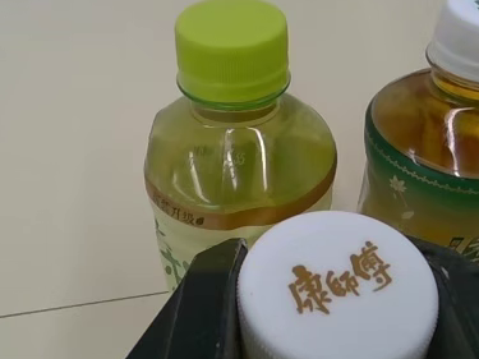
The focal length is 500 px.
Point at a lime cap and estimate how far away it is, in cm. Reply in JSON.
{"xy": [231, 38], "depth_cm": 12.4}
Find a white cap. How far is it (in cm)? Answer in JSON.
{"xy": [334, 358], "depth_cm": 6.8}
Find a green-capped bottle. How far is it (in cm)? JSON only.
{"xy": [240, 159], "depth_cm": 13.9}
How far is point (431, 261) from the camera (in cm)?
8.3
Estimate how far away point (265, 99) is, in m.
0.134
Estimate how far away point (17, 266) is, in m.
0.267
